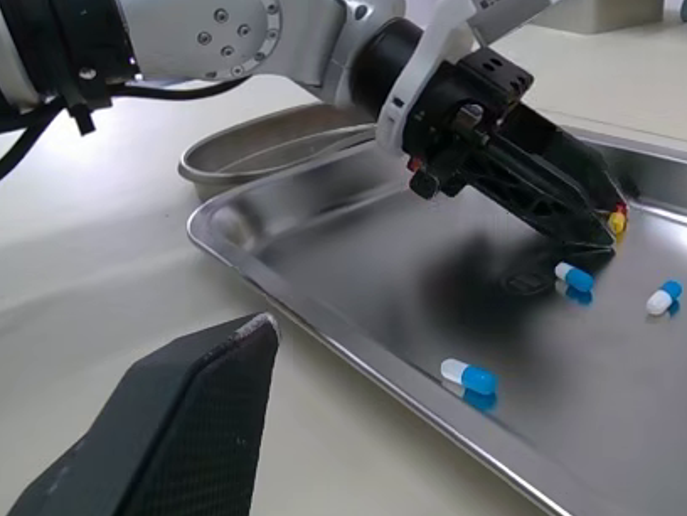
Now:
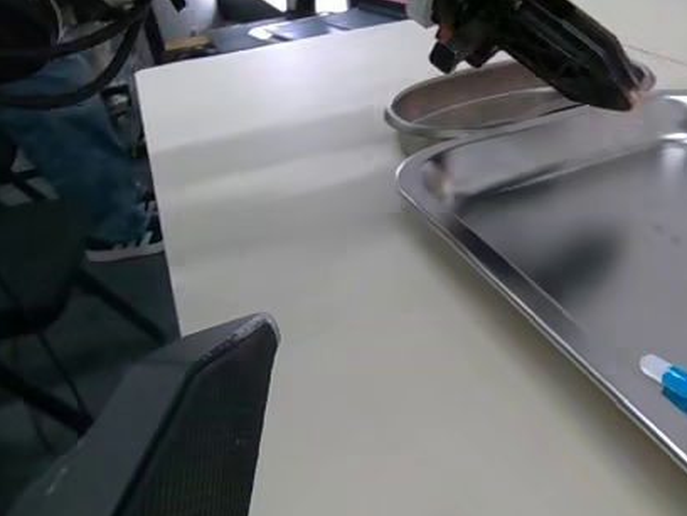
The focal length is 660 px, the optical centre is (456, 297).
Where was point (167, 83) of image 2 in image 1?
out of view
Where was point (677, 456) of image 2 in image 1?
[468, 444]
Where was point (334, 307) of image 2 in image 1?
[129, 367]
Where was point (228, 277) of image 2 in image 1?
[6, 354]
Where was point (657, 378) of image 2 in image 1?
[457, 380]
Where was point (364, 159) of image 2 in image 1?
[161, 215]
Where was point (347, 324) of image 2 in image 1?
hidden
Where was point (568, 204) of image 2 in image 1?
[369, 233]
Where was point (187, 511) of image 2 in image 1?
on the gripper
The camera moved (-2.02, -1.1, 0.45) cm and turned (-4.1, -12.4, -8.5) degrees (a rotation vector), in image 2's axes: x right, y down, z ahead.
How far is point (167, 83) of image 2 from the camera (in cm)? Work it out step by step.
Match in image 1: out of view, so can't triangulate
Depth ~ 57.9 cm
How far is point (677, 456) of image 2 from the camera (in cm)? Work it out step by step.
Match in image 1: (468, 444)
Lens distortion: small
Without the rotation = (468, 444) rotated by (4.1, 12.4, 8.5) degrees = (593, 409)
Disparity in x = 593 - 677 = -84 px
Pixels from centre = 593 - 456 = 137 px
Depth = (focal length * move right - pixels from centre * move ahead) / disparity = (660 * (-2.02) - 137 * 0.45) / (-84) = (-1333.2 - 61.65) / (-84) = -1394.85 / (-84) = 16.6 cm
